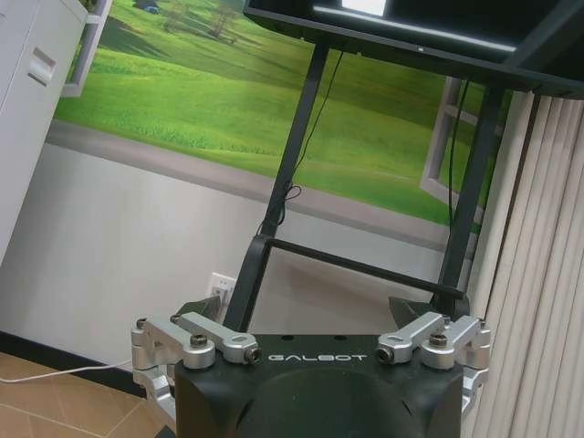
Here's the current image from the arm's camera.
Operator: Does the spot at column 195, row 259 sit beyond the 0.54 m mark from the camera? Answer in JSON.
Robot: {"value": true}
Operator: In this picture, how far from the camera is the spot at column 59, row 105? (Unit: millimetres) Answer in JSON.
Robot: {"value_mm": 1202}
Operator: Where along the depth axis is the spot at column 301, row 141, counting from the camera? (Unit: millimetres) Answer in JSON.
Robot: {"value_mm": 1039}
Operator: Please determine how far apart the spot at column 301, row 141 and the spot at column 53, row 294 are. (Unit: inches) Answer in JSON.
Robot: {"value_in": 36.9}
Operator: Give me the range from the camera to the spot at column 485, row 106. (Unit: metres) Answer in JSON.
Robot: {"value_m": 1.015}
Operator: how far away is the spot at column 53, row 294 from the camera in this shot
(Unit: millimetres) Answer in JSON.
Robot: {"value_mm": 1157}
